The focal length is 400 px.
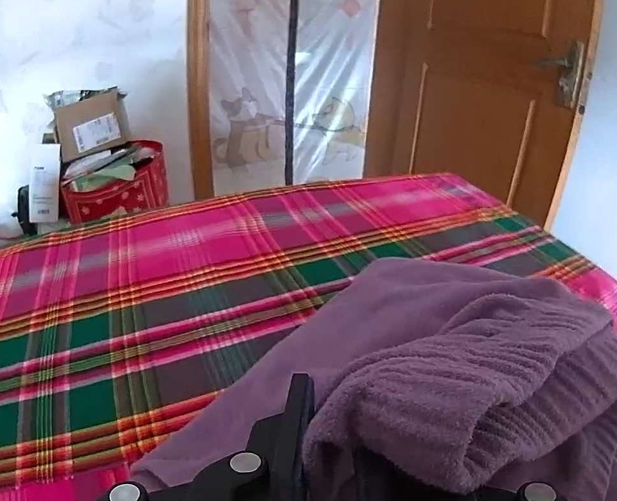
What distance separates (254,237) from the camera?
400mm

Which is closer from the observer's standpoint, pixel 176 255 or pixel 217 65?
pixel 176 255

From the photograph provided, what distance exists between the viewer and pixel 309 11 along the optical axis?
1.41m

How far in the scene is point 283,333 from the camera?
0.925 feet

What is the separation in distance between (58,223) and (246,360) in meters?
1.00

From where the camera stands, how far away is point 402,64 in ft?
4.68

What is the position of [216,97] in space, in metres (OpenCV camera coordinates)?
(-0.360, -0.597, 1.431)

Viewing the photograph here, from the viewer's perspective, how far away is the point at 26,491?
15.2 centimetres

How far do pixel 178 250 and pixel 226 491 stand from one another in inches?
13.02

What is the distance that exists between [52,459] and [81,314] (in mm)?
136

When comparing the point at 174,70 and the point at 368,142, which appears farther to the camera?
the point at 368,142

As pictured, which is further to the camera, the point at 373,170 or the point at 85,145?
the point at 373,170

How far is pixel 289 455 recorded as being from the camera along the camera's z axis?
3.11 inches

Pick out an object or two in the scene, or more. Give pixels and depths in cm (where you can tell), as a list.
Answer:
- wooden door (492, 34): 95.9 cm
- purple knitted garment (466, 387)
- red bin (106, 163): 95.2 cm

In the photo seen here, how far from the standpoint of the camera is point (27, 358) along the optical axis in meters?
0.24

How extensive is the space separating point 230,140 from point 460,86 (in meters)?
0.90

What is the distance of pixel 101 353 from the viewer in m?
0.25

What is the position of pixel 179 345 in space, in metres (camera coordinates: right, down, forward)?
(-0.093, 0.066, 0.267)
